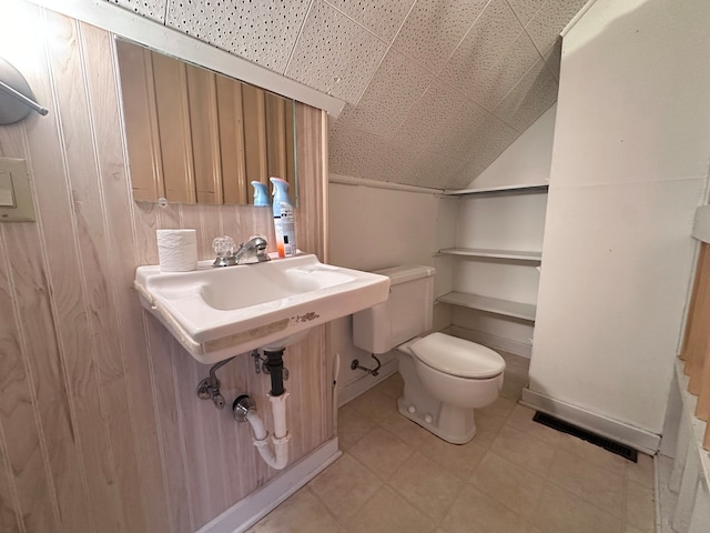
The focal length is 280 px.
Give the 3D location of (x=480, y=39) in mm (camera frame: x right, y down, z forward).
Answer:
(513, -924, 1144)

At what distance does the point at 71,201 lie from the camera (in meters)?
0.65

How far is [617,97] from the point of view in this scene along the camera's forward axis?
1.23 metres

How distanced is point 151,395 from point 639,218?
77.3 inches

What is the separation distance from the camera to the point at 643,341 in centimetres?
127

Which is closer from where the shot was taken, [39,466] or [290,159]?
[39,466]

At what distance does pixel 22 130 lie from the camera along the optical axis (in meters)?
0.58

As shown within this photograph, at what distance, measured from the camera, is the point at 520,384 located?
1.84m

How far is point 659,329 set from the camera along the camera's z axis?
1237 mm

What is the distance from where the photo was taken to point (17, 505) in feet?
2.13

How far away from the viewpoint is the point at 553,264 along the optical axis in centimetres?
146

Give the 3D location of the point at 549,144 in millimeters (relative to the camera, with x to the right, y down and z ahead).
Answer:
(1296, -808, 1868)

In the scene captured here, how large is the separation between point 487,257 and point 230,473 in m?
2.00

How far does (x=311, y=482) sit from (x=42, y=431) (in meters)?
0.92

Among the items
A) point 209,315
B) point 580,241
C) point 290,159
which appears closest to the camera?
point 209,315

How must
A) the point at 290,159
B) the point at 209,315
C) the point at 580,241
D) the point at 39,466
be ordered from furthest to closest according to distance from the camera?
the point at 580,241 > the point at 290,159 > the point at 39,466 > the point at 209,315

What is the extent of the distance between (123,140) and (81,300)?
0.41 metres

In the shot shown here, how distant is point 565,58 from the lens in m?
1.33

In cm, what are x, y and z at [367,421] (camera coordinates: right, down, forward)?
(7, 85, 153)

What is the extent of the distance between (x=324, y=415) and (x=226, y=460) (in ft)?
1.37

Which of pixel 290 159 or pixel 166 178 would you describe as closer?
pixel 166 178

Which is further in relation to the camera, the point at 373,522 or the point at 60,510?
the point at 373,522

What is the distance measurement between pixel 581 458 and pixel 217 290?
5.63 ft
